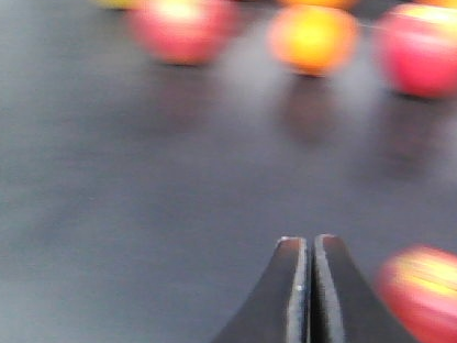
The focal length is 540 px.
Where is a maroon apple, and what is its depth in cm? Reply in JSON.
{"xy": [428, 61], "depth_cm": 55.1}
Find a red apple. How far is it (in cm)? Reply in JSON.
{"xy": [181, 22], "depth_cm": 59.9}
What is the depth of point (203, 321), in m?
0.36
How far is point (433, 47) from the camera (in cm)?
54.9
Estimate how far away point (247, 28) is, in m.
0.73
